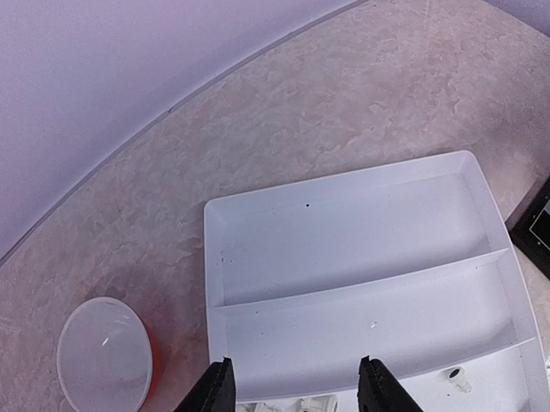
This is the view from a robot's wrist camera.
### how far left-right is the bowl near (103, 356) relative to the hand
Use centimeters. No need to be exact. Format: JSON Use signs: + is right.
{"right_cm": -19}

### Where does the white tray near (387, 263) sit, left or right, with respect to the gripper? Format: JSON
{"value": "right"}

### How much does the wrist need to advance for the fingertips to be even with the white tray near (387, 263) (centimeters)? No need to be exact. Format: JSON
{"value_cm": 17}

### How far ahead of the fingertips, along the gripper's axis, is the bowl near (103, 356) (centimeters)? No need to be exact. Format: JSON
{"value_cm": 12}

